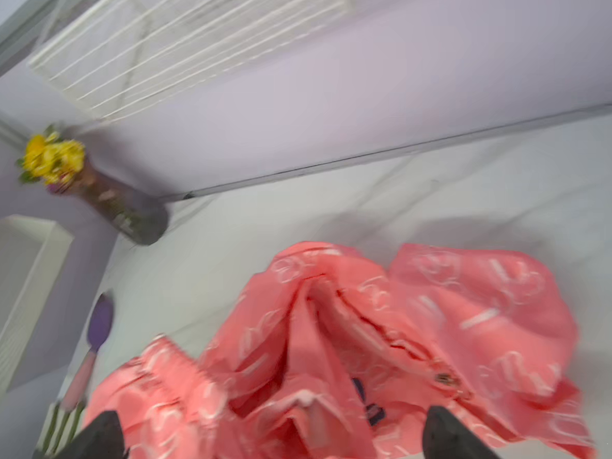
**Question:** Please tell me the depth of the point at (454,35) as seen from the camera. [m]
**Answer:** About 0.429 m from the camera.

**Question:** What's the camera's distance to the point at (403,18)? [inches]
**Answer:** I'd estimate 16.3 in.

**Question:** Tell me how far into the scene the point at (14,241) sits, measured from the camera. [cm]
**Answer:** Around 63.4 cm.

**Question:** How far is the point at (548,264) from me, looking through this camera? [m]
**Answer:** About 0.398 m.

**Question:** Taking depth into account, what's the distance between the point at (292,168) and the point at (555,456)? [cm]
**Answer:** About 49.4 cm apart.

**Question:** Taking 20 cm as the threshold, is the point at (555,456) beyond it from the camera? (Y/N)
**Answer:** Y.

